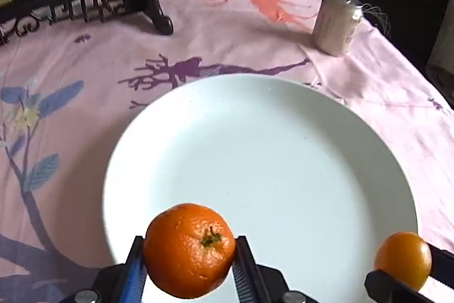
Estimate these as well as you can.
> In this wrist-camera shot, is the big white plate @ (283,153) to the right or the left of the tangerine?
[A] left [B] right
B
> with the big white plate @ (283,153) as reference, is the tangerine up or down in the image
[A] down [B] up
A
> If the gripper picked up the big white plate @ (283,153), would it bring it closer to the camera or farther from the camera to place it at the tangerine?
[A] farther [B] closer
B
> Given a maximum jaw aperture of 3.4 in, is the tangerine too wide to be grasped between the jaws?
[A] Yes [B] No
B
